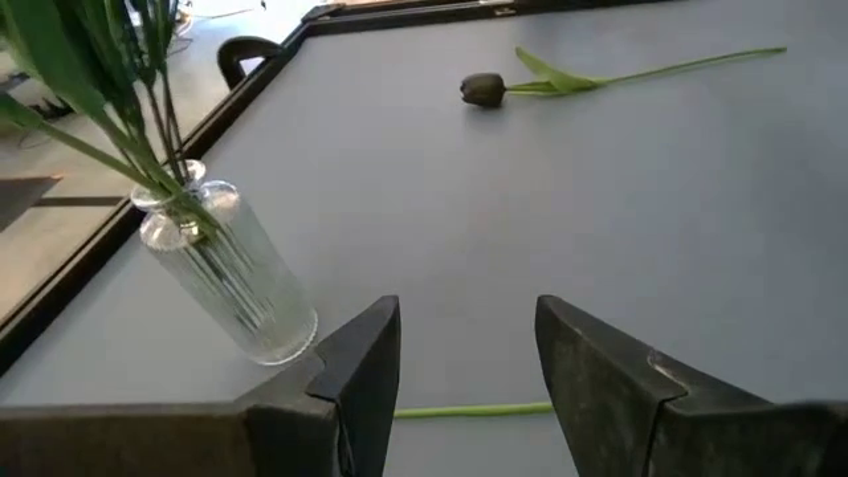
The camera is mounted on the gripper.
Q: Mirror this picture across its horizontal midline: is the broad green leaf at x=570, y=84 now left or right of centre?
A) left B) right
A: B
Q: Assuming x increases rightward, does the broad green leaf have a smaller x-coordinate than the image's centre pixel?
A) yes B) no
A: B
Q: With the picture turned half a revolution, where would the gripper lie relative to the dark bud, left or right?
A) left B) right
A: B
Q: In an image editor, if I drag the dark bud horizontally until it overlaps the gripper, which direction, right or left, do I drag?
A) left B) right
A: A
